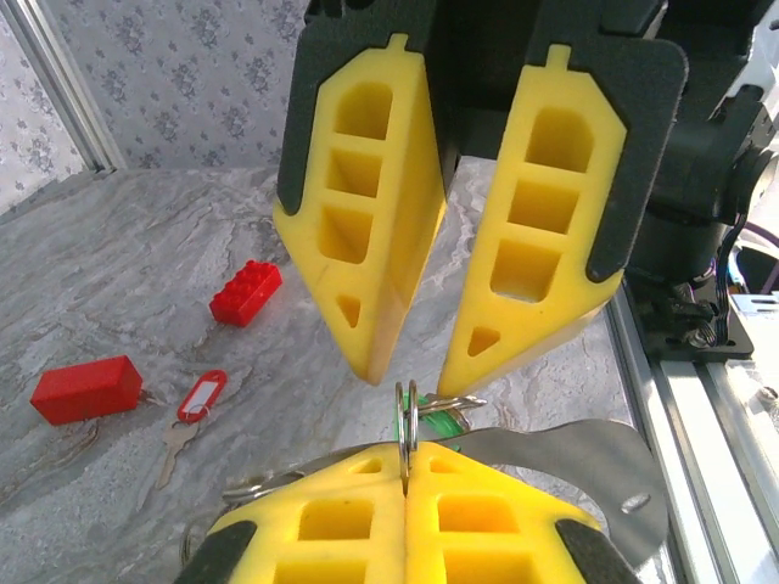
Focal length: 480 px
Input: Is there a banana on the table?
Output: No, there isn't.
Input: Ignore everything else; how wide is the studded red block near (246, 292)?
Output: 3.9 cm
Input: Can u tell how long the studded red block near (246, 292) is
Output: 7.0 cm
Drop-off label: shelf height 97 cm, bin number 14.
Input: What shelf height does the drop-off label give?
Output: 97 cm
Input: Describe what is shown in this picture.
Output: Yellow and black robot grippers meet around a metal ring above a grey marbled surface, where red blocks and a key with a red tag lie.
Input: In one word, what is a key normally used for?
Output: Unlocking
